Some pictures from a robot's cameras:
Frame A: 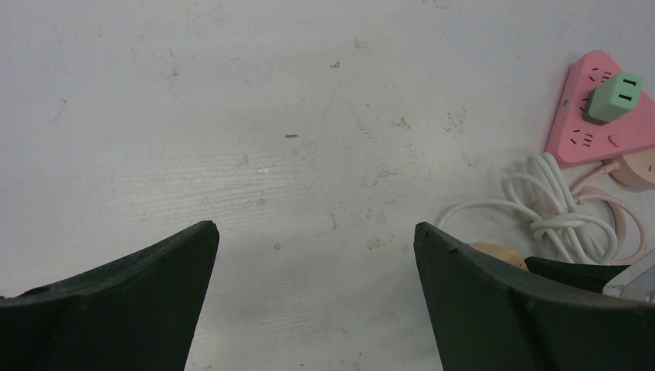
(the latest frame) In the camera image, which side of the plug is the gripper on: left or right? Left.
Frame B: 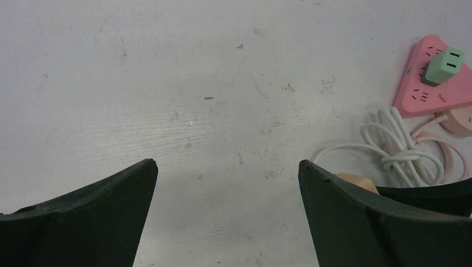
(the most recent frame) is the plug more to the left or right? Right.
